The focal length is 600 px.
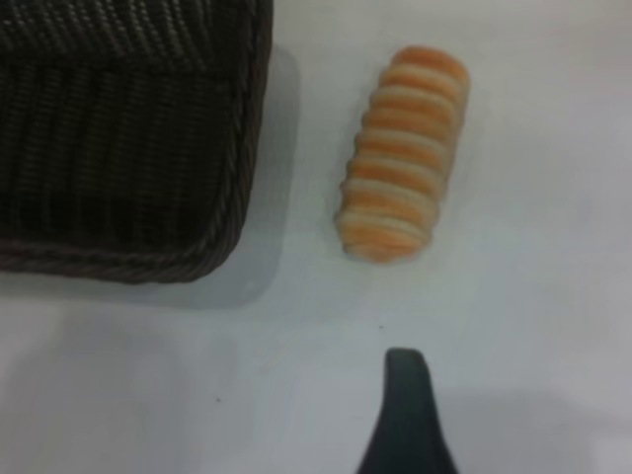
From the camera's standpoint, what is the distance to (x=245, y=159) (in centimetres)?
32.9

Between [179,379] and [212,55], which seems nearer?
[179,379]

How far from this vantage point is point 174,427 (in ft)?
1.22

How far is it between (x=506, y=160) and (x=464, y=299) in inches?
3.85

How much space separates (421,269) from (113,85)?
0.25 m

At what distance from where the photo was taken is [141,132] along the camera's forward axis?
418 mm

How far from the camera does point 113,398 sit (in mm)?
380

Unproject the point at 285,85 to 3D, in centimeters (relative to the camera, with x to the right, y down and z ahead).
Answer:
(-1.8, -11.2, 43.0)

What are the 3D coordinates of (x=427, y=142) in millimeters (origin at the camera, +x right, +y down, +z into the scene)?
(70, -60, 362)

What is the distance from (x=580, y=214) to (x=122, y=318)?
0.981ft

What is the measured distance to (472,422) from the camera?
351 millimetres

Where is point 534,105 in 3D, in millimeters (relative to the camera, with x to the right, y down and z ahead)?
(150, -92, 405)

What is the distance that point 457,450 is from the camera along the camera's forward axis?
0.35 meters

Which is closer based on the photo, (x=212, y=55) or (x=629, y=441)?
(x=629, y=441)

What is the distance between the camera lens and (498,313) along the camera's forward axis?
0.37 meters

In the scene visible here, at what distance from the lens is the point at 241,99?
331mm

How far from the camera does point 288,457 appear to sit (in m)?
0.36

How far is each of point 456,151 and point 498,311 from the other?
0.11 meters

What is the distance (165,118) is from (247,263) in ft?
0.39

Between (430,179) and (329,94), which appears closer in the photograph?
(430,179)

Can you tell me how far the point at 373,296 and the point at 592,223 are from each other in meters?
0.14
